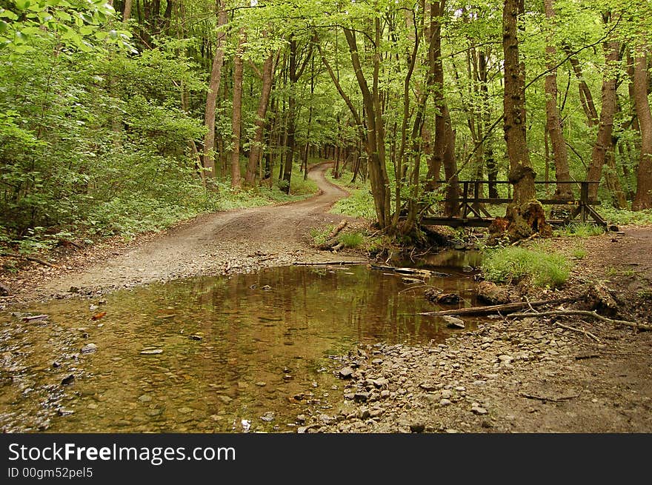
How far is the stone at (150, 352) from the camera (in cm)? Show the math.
Edges: (140, 352), (163, 351)
True size ≈ 28.3 cm
Apparent size = √((163 − 140)² + (352 − 351)²) = 23 px
Focal length ≈ 380 px
Distance from the camera = focal length × true size ÷ apparent size = 380 × 28.3 ÷ 23 = 467.6 cm
